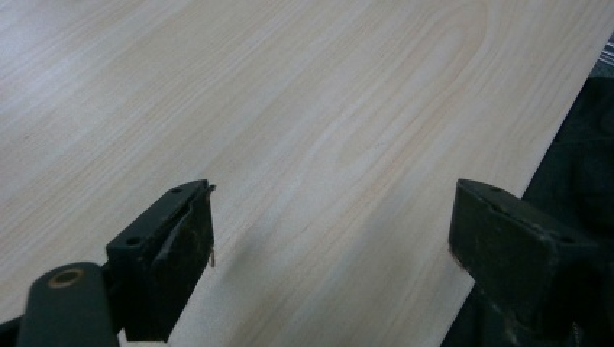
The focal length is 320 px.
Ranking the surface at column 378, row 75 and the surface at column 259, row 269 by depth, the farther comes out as the surface at column 378, row 75.
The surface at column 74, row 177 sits 13.2 cm from the camera.
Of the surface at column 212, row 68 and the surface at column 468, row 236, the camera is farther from the surface at column 212, row 68.
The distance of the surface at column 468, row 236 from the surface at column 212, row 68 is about 13.3 cm.
